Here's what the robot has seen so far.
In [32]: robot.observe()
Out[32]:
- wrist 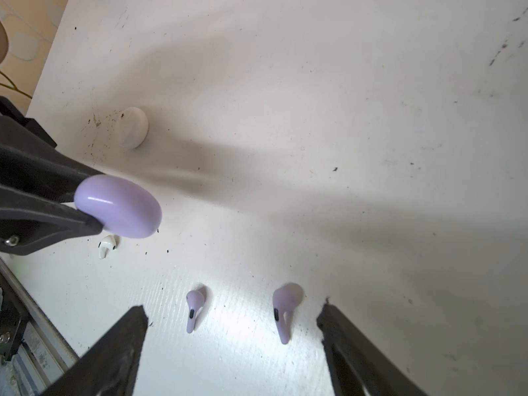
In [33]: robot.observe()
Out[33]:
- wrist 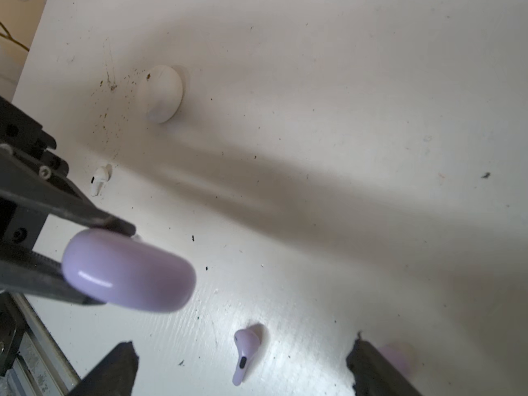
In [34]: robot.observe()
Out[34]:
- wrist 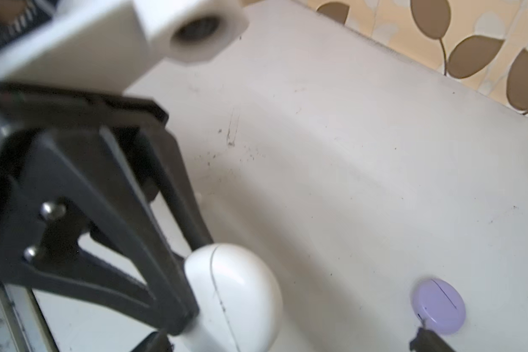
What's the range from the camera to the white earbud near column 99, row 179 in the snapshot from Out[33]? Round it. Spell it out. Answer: twenty-eight centimetres
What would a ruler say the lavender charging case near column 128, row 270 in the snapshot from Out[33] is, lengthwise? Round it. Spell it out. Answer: five centimetres
